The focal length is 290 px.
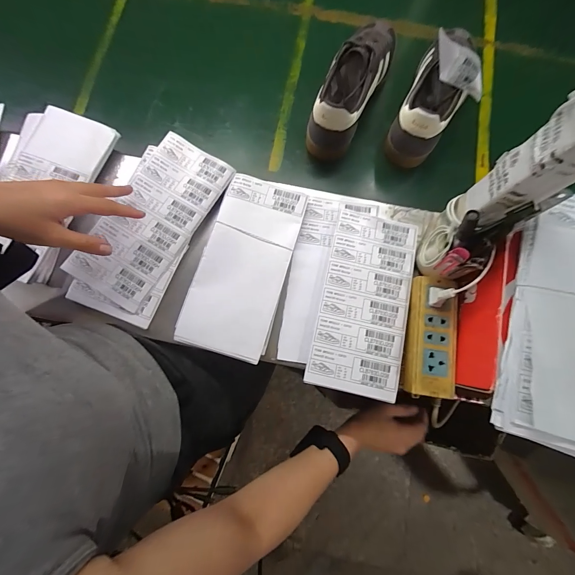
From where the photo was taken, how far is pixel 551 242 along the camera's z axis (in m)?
0.313

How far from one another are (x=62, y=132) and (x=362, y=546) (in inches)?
49.58

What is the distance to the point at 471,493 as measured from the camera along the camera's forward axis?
3.212 ft

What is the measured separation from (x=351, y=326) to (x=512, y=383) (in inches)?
6.95

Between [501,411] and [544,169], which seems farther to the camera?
[501,411]

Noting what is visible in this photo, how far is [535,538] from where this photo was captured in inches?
35.44

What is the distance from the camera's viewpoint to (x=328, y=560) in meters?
0.965

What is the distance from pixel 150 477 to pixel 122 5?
77.9 centimetres

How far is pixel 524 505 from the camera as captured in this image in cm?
93.0

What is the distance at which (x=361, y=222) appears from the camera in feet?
1.387

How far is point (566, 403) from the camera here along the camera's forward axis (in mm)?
282

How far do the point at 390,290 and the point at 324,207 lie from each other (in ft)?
0.514

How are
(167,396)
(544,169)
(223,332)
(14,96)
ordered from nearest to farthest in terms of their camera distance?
(544,169), (167,396), (223,332), (14,96)

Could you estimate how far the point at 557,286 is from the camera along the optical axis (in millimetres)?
304

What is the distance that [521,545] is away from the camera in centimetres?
95.7

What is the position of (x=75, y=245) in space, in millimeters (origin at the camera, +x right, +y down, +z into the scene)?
(-232, -47, 320)

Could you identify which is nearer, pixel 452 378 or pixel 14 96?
pixel 452 378

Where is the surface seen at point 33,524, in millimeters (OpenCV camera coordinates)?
(-124, 115, 142)

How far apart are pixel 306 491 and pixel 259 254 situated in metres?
0.310

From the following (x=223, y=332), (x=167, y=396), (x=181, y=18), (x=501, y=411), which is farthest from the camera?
(x=181, y=18)

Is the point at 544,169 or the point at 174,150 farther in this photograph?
the point at 174,150

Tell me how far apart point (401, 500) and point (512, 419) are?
90.0 centimetres

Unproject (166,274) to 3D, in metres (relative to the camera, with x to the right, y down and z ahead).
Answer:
(-0.168, -0.018, 0.403)
